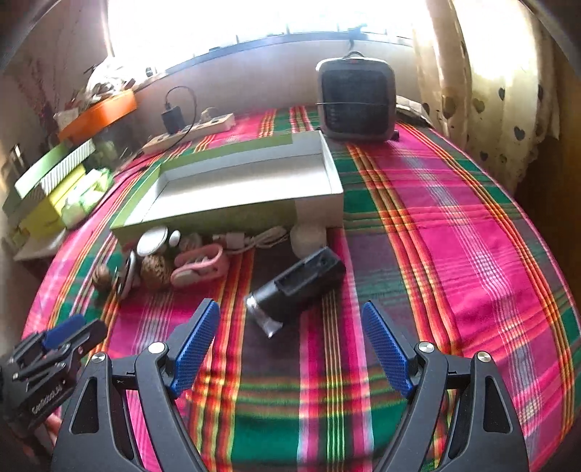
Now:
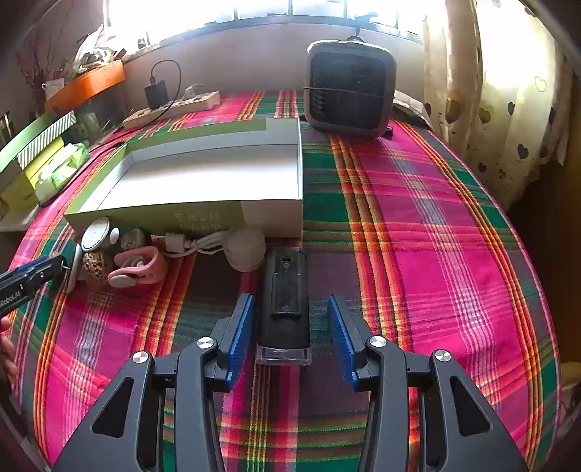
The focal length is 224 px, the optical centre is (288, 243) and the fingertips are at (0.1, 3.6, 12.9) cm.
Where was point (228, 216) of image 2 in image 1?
[281, 213]
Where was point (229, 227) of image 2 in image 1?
[282, 222]
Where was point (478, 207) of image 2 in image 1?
[481, 188]
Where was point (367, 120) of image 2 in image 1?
[376, 126]
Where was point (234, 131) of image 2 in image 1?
[261, 147]
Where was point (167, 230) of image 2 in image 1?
[226, 230]
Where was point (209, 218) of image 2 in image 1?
[263, 216]
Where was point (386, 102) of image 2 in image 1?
[390, 108]
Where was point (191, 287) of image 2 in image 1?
[255, 276]
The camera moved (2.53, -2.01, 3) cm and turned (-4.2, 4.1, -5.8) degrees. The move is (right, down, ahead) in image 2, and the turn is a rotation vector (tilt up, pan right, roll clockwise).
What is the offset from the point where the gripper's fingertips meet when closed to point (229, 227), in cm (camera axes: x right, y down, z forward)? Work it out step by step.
Match in image 1: (282, 222)
Lens distortion: small
Without the rotation = (282, 222) rotated by (4.2, -4.1, 5.8) degrees = (269, 204)
Parallax in x = 269 - 229 = 40 px
Pixels from centre = 269 - 288 = -19 px
Depth = (focal length · move right - pixels from centre · move ahead) / parallax = (224 · 2.53 - (-19) · 3) / 40 = (566.72 - (-57)) / 40 = 623.72 / 40 = 15.6 cm
Right of the camera = (x - centre x) · depth / focal length = (229 - 288) · 15.6 / 224 = -4.1 cm
Down from the camera = (y - centre y) · depth / focal length = (227 - 243) · 15.6 / 224 = -1.1 cm
Offset = (right, down, depth) - fingertips = (-4.1, -1.1, 15.6) - (0.1, 3.6, 12.9) = (-4.2, -4.7, 2.7) cm
Is that point where the fingertips would close? no
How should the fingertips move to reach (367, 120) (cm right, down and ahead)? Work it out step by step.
Match in image 1: (376, 126)
Lens distortion: too large to triangulate
Estimated depth ≈ 23.6 cm
Right of the camera ≈ 9.8 cm
Down from the camera ≈ -15.4 cm
Offset = (right, down, depth) - fingertips = (9.8, -15.4, 23.6) - (0.1, 3.6, 12.9) = (9.7, -19.0, 10.7) cm
Is that point where the fingertips would close? no
